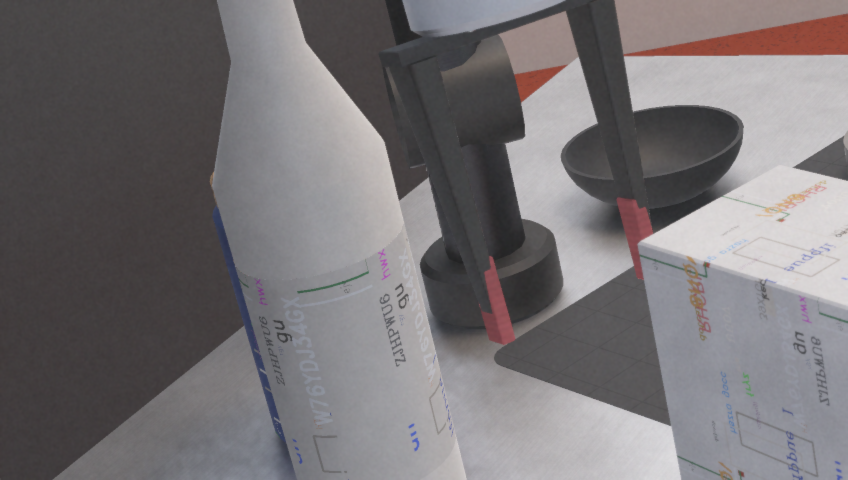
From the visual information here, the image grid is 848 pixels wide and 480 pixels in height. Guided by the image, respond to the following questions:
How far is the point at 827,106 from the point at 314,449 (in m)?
0.544

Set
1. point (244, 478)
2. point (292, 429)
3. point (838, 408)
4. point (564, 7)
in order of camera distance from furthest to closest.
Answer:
point (244, 478)
point (292, 429)
point (564, 7)
point (838, 408)

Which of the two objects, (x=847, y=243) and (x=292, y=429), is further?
(x=292, y=429)

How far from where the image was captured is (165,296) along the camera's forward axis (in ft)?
4.118

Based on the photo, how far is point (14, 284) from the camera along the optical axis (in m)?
1.136

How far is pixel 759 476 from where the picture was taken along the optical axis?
52.5cm

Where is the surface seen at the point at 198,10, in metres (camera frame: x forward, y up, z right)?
(1.267, 0.168, -0.165)

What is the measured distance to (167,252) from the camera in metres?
1.254

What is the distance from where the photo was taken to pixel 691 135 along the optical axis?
1.123 meters

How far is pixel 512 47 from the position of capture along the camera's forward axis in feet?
12.075

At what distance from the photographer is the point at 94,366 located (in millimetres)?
1200

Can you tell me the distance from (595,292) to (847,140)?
0.190 metres

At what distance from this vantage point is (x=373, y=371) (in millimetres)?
744

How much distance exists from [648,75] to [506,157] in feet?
1.170

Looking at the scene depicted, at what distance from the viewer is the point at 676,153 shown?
1125 millimetres

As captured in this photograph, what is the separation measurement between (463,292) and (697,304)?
17.97 inches

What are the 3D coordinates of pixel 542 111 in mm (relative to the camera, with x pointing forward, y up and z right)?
(1274, 94, 87)

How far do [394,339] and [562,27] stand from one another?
2.965m

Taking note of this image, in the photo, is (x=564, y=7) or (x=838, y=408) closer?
(x=838, y=408)

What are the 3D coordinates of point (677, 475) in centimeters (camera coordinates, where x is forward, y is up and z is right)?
(80.2, -10.9, 11.7)

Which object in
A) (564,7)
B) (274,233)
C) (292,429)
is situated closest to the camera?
(564,7)

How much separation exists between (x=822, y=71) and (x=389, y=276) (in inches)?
23.04

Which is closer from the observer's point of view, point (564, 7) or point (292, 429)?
point (564, 7)
